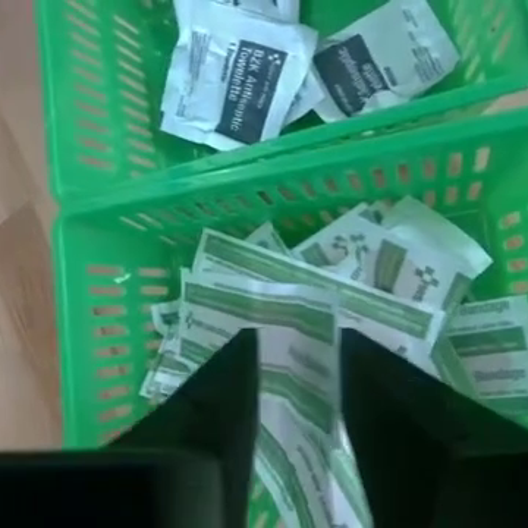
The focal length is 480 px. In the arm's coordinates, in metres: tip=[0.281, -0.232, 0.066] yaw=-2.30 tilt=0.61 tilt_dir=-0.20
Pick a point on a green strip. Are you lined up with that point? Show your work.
Green strip: pixel (495, 342)
Spot straight below the gripper: (320, 341)
Gap right in the picture ≈ 0.046 m
Gap up in the picture ≈ 0.000 m
Picture right, in the arm's axes = (cos(yaw), sin(yaw)) = (cos(-2.30), sin(-2.30)) = (-0.666, -0.746)
Picture up, in the arm's axes = (-sin(yaw), cos(yaw)) = (0.746, -0.666)
Move = gap right * picture right + gap up * picture up = 0.046 * (-0.666, -0.746) + 0.000 * (0.746, -0.666) = (-0.031, -0.034) m
Target = tip + move = (0.281, -0.232) + (-0.031, -0.034) = (0.250, -0.266) m
Length of the move = sqrt((-0.031)^2 + (-0.034)^2) = 0.046 m
Lined up (within 0.02 m)? 0.046 >= 0.02, so no
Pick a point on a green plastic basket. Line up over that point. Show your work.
Green plastic basket: pixel (107, 37)
Spot straight below the gripper: (320, 341)
Gap right in the picture ≈ -0.089 m
Gap up in the picture ≈ 0.122 m
Picture right, in the arm's axes = (cos(yaw), sin(yaw)) = (cos(-2.30), sin(-2.30)) = (-0.666, -0.746)
Picture up, in the arm's axes = (-sin(yaw), cos(yaw)) = (0.746, -0.666)
Move = gap right * picture right + gap up * picture up = -0.089 * (-0.666, -0.746) + 0.122 * (0.746, -0.666) = (0.150, -0.015) m
Target = tip + move = (0.281, -0.232) + (0.150, -0.015) = (0.431, -0.247) m
Length of the move = sqrt(0.150^2 + (-0.015)^2) = 0.151 m
Lined up before moving (within 0.02 m)? 0.151 >= 0.02, so no
